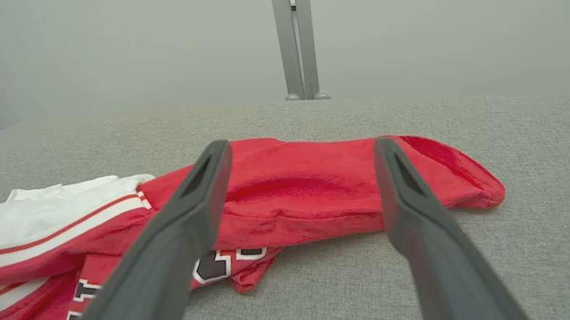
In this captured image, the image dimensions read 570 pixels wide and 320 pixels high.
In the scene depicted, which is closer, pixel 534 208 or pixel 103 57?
pixel 534 208

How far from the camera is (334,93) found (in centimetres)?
80.2

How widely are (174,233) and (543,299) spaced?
22.5 cm

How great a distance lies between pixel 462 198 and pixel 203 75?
0.712m

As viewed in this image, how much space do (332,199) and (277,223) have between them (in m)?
0.042

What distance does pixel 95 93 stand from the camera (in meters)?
0.942

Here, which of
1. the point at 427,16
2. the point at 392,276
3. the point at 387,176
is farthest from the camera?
the point at 427,16

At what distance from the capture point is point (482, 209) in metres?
0.267

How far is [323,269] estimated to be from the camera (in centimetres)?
24.9

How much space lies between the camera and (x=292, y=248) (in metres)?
0.264

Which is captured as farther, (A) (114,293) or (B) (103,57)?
(B) (103,57)

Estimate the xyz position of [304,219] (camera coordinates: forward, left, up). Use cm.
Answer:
(23.4, -1.3, -3.8)

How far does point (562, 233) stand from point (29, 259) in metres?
0.360

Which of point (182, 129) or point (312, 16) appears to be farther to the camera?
point (312, 16)

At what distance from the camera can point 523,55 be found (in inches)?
26.24

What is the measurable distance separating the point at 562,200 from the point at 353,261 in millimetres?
165

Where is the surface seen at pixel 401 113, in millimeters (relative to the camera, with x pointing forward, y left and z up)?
(410, -136, 54)

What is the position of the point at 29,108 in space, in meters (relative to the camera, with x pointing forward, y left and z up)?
(1.021, 0.744, 0.150)

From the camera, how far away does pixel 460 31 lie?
666 mm

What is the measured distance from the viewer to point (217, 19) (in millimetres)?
757

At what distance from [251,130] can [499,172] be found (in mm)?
254

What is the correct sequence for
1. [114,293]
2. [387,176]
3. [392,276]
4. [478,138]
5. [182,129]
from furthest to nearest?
[182,129]
[478,138]
[392,276]
[387,176]
[114,293]

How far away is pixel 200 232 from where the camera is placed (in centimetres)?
8.7
